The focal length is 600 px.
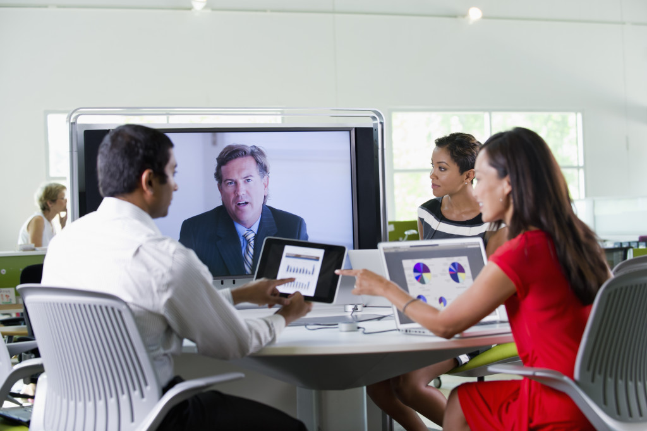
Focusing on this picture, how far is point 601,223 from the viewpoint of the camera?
794 centimetres

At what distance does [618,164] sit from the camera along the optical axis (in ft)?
31.2

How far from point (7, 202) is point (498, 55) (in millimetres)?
7220

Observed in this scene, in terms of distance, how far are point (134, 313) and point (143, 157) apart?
394 millimetres

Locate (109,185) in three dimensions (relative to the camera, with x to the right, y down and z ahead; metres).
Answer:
(-0.54, -0.08, 1.51)

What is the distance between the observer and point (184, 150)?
95.5 inches

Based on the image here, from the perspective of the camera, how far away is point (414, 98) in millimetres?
8789

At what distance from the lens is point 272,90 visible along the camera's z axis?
8.30 m

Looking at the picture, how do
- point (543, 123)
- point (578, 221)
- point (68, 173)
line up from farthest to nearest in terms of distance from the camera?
point (543, 123) > point (68, 173) > point (578, 221)

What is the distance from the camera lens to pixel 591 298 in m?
1.48

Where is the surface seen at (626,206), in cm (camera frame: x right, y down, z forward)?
(382, -12, 754)

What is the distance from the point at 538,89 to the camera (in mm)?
9273

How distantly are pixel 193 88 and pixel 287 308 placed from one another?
6.79 meters

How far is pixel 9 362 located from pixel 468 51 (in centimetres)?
838

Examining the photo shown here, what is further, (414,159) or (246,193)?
(414,159)

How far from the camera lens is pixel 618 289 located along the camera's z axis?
1397mm

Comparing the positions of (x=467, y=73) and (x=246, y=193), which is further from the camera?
(x=467, y=73)

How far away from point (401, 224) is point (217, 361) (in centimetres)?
459

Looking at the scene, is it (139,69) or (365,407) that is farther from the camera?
(139,69)

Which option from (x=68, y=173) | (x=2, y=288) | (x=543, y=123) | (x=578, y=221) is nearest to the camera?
(x=578, y=221)

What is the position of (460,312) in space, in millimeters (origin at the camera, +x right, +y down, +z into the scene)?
(349, 246, 1525)

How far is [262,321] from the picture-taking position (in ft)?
5.38

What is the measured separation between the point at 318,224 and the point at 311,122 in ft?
20.1
